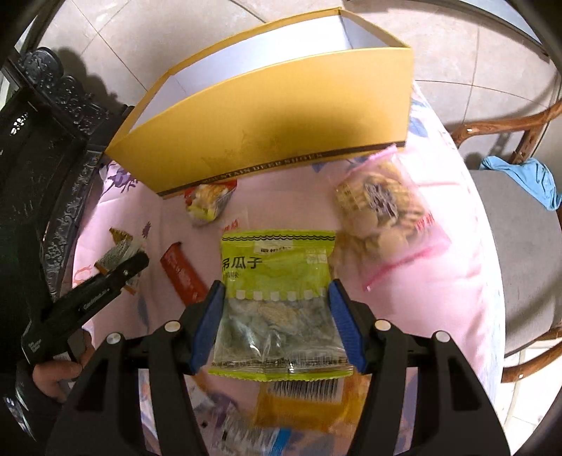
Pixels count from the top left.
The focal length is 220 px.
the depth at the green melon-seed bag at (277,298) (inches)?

I'd say 4.6 in.

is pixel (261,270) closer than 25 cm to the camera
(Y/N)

Y

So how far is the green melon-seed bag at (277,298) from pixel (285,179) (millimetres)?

Best guess: 140 mm.

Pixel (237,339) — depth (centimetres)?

That's 10.4 cm.

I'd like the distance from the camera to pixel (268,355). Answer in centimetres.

Maybe 9.7 cm.

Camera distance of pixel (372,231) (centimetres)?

That's 15.0 cm.

